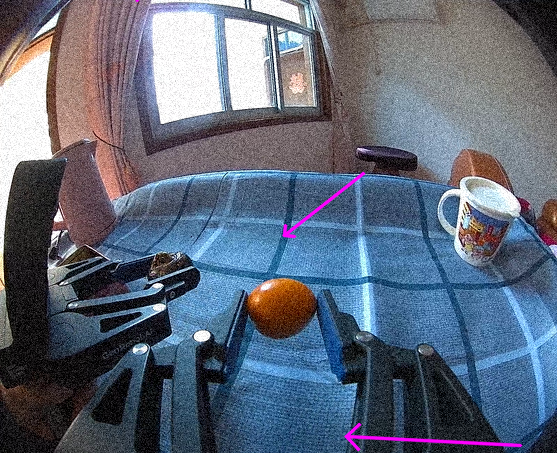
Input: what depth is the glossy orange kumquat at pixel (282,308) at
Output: Approximately 0.104 m.
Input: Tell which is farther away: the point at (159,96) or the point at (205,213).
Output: The point at (159,96).
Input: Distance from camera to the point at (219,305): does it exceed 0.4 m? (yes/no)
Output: No.
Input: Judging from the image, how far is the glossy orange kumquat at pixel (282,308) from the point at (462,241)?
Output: Approximately 0.267 m.
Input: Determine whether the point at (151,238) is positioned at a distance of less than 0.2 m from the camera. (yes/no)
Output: No.
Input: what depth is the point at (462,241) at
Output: Approximately 0.209 m.
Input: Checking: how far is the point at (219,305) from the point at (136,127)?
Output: Approximately 1.161 m.
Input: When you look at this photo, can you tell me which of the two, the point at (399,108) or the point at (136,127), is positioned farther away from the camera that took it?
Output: The point at (399,108).
